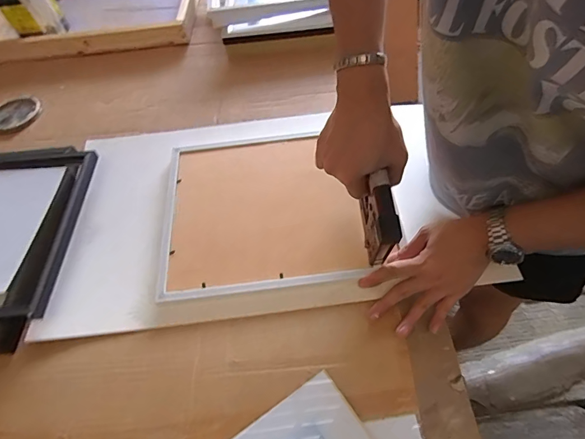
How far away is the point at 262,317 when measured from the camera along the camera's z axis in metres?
0.50

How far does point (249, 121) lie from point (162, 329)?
37.5cm

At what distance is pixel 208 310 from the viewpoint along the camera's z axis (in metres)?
0.50

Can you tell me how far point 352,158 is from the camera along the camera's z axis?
40.6cm

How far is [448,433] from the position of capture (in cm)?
39.6

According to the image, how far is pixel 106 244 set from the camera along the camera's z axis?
57.1cm

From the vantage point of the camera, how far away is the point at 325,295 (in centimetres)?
50.8

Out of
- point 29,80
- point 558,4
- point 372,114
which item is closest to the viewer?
point 558,4

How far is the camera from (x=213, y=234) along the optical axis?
0.56 meters

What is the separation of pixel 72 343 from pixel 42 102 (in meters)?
0.52

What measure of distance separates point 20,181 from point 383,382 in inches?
24.44

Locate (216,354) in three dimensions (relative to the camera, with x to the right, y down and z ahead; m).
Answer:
(-0.088, 0.159, 0.472)

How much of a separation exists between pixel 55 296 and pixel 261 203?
0.29 meters

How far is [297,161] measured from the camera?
607mm

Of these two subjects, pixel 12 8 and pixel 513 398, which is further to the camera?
pixel 513 398

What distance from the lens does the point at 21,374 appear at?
1.594 feet

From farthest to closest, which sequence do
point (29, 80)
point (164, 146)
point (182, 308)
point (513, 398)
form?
point (513, 398) > point (29, 80) > point (164, 146) > point (182, 308)

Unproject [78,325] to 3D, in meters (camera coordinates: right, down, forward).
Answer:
(-0.262, 0.131, 0.506)

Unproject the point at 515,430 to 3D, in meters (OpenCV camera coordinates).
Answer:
(0.599, 0.567, 1.011)

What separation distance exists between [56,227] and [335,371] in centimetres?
42.7

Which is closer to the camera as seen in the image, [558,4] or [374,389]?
[558,4]

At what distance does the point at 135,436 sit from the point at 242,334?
0.15 meters
